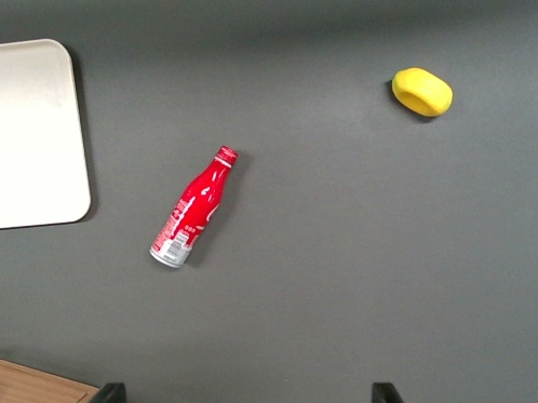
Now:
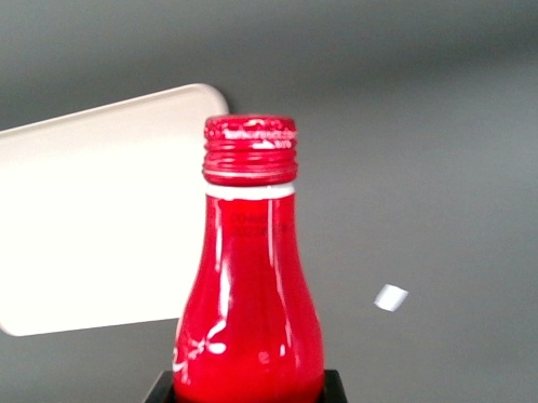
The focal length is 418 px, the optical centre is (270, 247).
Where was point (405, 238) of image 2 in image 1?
[198, 170]
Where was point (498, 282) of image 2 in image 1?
[262, 207]
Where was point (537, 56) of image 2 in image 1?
[288, 48]
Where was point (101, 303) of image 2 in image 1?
out of view
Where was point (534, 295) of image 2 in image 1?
[287, 218]
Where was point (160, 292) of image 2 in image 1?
[9, 204]
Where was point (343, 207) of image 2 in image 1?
[154, 144]
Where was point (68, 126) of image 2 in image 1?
out of view
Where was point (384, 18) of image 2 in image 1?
[188, 10]
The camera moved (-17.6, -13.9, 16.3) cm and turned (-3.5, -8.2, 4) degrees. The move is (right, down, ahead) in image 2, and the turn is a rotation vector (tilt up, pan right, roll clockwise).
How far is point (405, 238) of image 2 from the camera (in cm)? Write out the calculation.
Match in image 1: (198, 170)
Lens distortion: small
Without the rotation = (198, 170) rotated by (3.5, 8.2, -4) degrees = (252, 148)
Disparity in x = 252 − 405 = -153 px
Pixels from centre = 252 − 270 = -18 px
Depth = (focal length × move right − pixels from centre × move ahead) ÷ disparity = (418 × (-17.6) − (-18) × 16.3) ÷ (-153) = (-7356.8 − (-293.4)) ÷ (-153) = -7063.4 ÷ (-153) = 46.2 cm
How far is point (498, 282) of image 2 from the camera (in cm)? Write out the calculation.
Match in image 1: (262, 207)
Lens distortion: small
Without the rotation = (262, 207) rotated by (3.5, 8.2, -4) degrees = (319, 179)
Disparity in x = 319 − 498 = -179 px
Pixels from centre = 319 − 270 = 49 px
Depth = (focal length × move right − pixels from centre × move ahead) ÷ disparity = (418 × (-17.6) − 49 × 16.3) ÷ (-179) = (-7356.8 − 798.7) ÷ (-179) = -8155.5 ÷ (-179) = 45.6 cm
